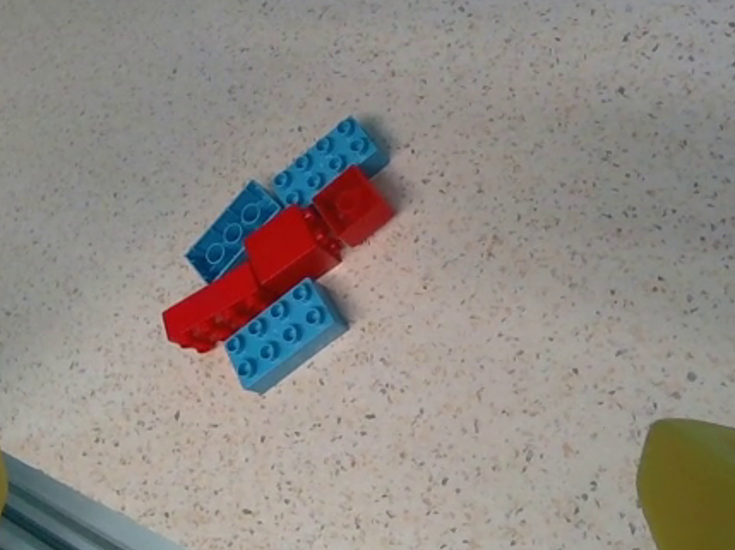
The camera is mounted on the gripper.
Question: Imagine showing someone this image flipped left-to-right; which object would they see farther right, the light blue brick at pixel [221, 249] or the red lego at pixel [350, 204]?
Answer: the light blue brick

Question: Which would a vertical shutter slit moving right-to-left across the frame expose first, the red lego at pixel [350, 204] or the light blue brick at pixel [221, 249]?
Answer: the red lego

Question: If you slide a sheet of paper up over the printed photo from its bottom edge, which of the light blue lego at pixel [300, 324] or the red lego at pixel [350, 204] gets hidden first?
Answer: the light blue lego

